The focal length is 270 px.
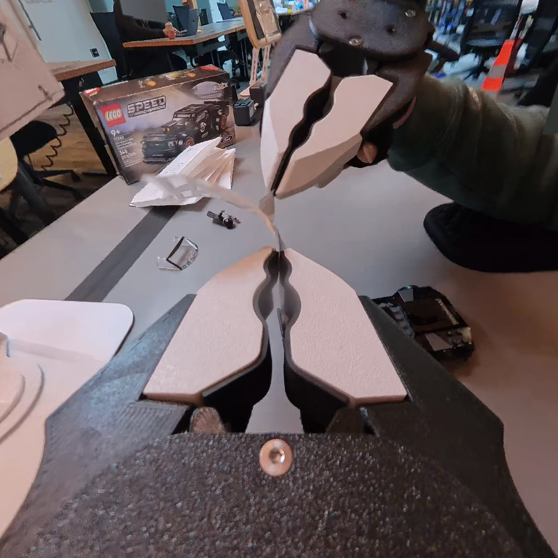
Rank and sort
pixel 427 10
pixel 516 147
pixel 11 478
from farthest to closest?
pixel 427 10 > pixel 516 147 > pixel 11 478

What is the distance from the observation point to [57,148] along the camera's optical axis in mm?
2840

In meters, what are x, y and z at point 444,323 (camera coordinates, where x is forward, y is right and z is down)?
(0.230, 0.140, 0.036)

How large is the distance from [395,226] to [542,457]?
0.272m

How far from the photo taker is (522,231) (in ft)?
1.029

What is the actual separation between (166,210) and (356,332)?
441mm

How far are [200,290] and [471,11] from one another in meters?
4.882

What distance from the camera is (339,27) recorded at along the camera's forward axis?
15.8 cm

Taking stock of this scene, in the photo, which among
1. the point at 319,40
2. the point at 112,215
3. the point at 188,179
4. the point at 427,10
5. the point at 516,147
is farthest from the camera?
the point at 427,10

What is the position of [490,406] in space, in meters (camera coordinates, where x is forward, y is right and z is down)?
(0.212, 0.164, 0.097)

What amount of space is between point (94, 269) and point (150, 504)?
0.384 m

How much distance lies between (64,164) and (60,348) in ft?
10.236

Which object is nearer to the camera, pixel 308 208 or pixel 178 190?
pixel 178 190

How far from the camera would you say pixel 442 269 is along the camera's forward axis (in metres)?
0.313

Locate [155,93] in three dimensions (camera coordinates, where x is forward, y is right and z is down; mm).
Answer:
(455, -213, -321)

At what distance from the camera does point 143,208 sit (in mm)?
457

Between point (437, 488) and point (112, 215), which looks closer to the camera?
point (437, 488)

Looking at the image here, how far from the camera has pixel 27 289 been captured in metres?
0.336

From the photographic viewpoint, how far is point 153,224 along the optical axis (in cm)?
42.0

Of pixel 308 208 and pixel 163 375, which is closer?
pixel 163 375

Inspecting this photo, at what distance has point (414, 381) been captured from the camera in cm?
6.8

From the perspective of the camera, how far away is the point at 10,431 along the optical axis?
21.8cm

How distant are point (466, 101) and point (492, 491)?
0.983 ft
